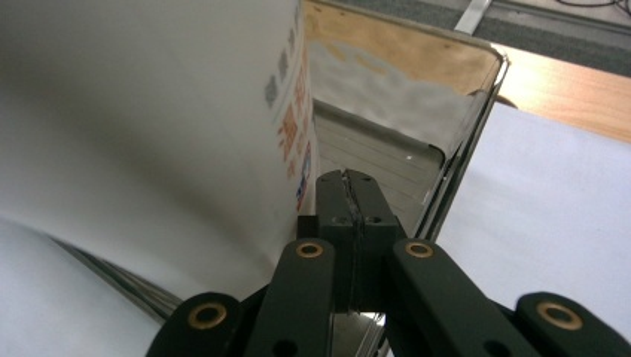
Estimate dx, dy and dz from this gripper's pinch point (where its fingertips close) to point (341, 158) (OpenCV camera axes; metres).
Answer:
(0.008, -0.019, 0.089)

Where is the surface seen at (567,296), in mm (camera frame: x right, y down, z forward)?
(121, 57, 154)

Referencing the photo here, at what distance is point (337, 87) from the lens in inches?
8.11

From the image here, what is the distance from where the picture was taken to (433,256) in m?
0.069

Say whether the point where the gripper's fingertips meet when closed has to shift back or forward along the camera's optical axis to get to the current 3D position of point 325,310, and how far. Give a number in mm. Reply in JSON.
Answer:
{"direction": "back", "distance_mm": 58}

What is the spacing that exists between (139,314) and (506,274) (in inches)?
7.32

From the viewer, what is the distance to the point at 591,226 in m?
0.170

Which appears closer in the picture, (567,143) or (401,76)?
(401,76)

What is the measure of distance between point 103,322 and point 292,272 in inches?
5.96

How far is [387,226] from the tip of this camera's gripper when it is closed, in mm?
35

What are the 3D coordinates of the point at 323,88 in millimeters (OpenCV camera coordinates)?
(6, -59, 214)

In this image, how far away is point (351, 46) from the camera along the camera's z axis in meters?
0.174

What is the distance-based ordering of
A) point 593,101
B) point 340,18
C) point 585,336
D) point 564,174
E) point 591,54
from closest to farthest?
1. point 585,336
2. point 340,18
3. point 564,174
4. point 593,101
5. point 591,54

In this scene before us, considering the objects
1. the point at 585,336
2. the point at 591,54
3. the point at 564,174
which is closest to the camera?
the point at 585,336

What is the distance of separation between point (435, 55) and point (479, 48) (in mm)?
20

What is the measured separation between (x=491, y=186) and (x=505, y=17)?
1366 mm

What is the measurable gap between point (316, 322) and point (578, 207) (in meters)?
0.190

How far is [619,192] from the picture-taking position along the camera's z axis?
17.9 cm

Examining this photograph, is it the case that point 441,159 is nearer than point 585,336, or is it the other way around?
point 585,336

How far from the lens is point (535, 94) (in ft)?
0.791

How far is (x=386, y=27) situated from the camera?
0.156 m

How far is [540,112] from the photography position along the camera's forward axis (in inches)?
9.14

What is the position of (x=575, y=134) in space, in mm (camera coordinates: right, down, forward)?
(161, -27, 199)

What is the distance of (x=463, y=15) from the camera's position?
121.9 centimetres

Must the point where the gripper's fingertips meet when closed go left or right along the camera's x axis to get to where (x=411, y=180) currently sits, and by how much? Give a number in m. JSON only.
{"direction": "right", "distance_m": 0.048}

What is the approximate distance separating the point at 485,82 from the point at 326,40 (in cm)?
8.5

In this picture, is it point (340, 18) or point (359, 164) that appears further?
point (359, 164)
